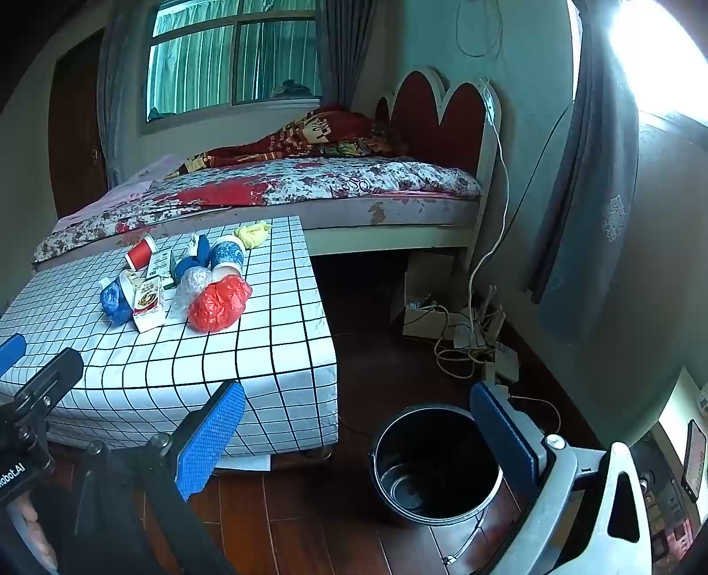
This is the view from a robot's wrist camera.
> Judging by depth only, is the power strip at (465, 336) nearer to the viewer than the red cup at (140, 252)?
nope
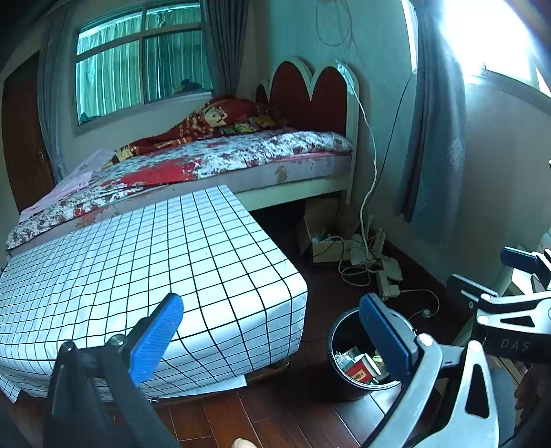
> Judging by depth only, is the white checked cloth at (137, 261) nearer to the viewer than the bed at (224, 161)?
yep
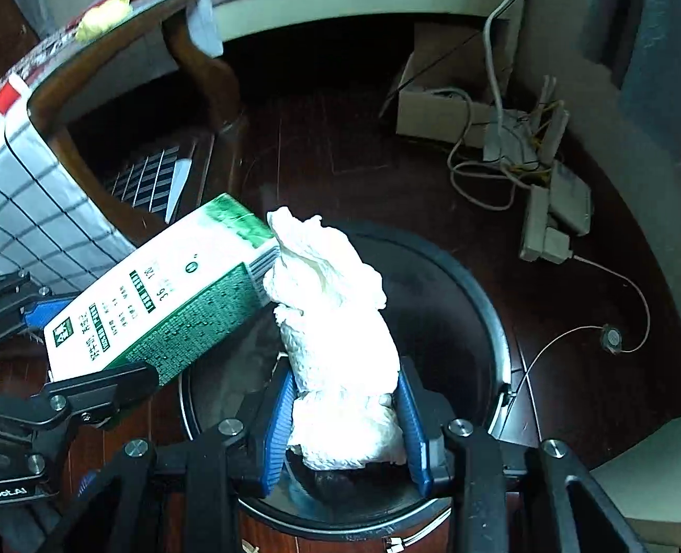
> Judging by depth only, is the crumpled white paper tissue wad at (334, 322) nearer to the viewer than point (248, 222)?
yep
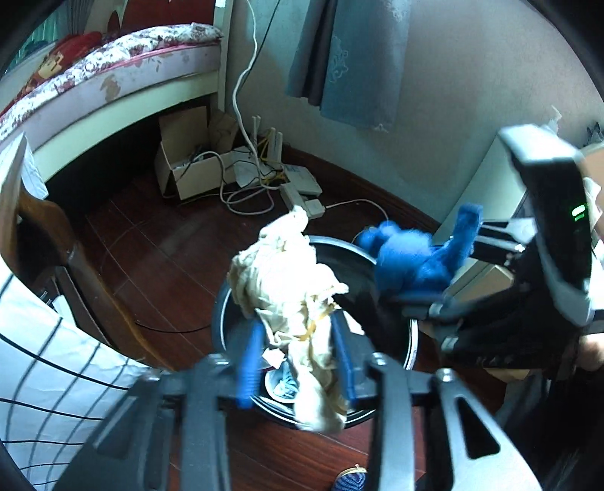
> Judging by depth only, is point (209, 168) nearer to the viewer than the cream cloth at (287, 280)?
nope
